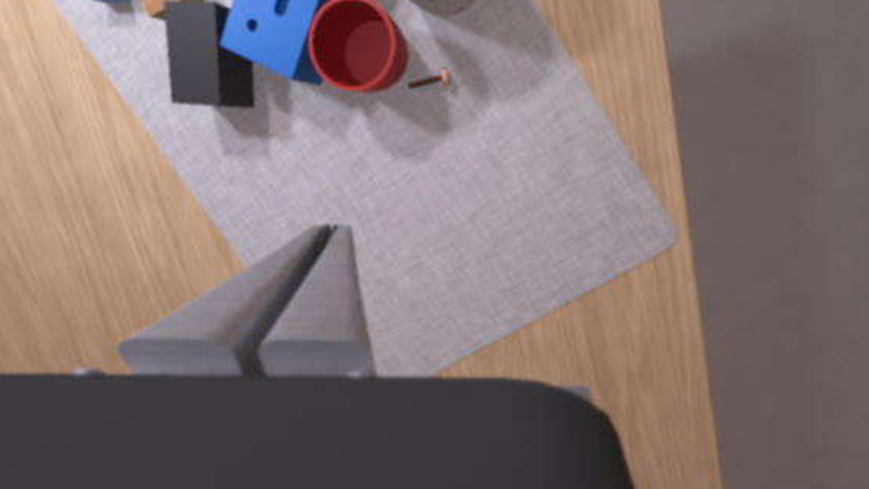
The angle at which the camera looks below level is 70°.
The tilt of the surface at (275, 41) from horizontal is 0°.
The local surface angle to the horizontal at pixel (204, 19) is 0°.
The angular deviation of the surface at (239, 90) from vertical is 0°.
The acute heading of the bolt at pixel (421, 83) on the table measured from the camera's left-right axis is 13°.
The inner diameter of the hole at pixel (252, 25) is 0.010 m.
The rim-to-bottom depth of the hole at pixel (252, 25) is 0.010 m.
